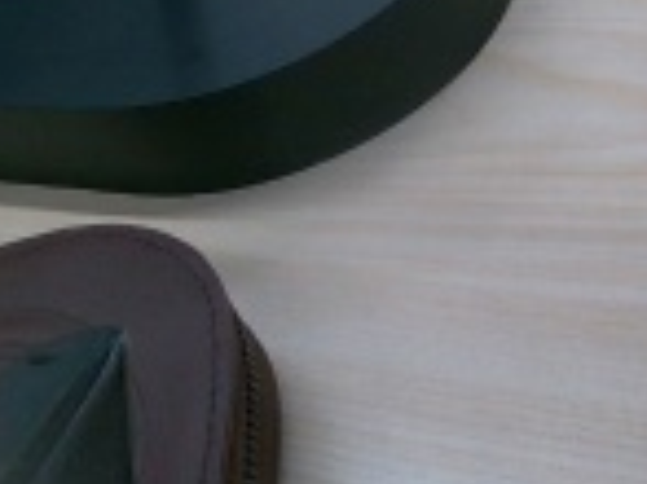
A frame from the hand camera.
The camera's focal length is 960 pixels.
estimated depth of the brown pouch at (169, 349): 16.7 cm.
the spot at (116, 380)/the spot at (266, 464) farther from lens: The spot at (266, 464).
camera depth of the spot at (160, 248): 18.1 cm.
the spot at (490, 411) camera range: 17.6 cm.
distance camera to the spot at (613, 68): 22.4 cm.
